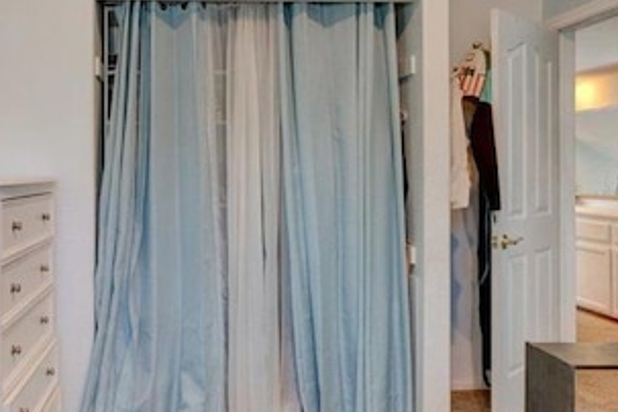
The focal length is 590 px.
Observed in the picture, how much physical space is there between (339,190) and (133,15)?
119 centimetres

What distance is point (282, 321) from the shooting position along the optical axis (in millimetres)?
2669

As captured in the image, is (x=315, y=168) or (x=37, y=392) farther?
(x=315, y=168)

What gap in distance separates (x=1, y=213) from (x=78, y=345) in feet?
3.14

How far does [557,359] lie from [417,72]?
4.38ft

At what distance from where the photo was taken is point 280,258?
8.70 feet

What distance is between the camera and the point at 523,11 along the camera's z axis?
3.28m

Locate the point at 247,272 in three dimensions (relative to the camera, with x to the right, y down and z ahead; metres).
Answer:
(-0.28, 0.29, 2.59)

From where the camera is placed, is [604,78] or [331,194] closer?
[331,194]

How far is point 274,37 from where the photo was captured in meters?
2.62

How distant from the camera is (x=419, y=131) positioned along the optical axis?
2.63 meters

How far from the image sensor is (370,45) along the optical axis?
8.70ft

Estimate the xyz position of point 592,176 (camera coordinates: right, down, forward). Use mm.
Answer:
(2596, -280, 5598)

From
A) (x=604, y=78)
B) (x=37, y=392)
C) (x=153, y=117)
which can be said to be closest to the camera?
(x=37, y=392)

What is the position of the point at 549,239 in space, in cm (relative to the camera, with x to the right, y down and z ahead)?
(125, 17, 317)

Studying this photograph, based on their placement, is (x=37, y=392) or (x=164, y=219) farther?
(x=164, y=219)

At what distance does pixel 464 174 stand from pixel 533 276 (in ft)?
2.25

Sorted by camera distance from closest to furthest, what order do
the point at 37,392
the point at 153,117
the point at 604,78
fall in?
the point at 37,392, the point at 153,117, the point at 604,78

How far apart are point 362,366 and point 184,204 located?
1.05 meters

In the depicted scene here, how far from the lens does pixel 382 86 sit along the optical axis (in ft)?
8.83

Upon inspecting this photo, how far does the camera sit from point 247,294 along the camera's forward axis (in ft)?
8.48

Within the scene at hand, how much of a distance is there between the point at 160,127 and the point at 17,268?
90cm

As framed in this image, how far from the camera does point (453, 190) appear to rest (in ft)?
9.13
